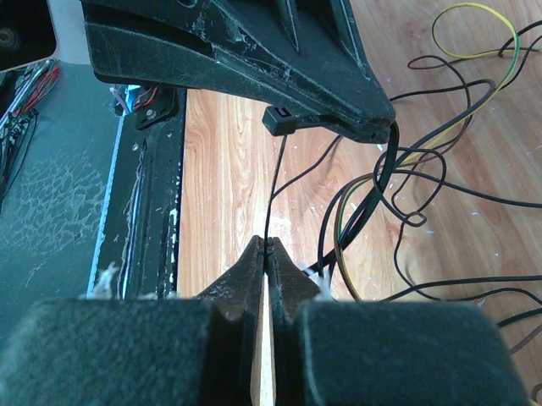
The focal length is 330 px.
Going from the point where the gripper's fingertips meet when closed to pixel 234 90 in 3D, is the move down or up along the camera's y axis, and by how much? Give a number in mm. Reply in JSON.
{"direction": "up", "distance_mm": 61}

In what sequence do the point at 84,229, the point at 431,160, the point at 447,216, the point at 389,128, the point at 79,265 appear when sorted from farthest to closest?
the point at 84,229 > the point at 79,265 > the point at 431,160 > the point at 447,216 > the point at 389,128

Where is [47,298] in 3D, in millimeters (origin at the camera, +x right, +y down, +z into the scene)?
(-276, 122, 407)

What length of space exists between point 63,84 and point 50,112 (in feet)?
0.242

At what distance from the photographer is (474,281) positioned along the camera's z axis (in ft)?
0.663

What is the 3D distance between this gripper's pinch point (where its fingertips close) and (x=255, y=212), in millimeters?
157

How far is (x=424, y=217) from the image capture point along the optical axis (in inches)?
9.12

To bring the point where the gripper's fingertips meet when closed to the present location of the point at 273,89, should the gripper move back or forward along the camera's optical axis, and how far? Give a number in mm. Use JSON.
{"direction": "back", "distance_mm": 36}

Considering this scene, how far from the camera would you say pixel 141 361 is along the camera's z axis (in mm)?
30

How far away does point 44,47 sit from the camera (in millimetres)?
138

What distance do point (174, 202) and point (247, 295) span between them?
0.998ft

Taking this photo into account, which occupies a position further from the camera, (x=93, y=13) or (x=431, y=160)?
(x=431, y=160)

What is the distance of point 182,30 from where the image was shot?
11.8 cm

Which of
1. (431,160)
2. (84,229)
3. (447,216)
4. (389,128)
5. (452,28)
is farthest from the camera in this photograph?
(84,229)

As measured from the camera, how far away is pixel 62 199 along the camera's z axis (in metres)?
0.492

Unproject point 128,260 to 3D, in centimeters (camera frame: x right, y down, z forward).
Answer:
(-15.6, 6.6, 36.5)

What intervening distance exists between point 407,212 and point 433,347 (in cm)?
22.5

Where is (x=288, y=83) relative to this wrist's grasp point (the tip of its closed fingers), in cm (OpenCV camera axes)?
(1.3, -5.8, -4.1)

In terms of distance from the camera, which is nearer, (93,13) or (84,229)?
(93,13)

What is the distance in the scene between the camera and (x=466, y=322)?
0.107 feet

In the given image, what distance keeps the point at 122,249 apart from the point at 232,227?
152 mm

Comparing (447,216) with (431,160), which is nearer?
(447,216)

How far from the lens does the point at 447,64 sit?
273mm

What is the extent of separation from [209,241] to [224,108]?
0.546 feet

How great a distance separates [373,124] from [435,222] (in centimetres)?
15.5

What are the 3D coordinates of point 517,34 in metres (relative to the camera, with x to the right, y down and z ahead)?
(0.194, -0.130, 0.255)

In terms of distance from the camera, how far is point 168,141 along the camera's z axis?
1.388 ft
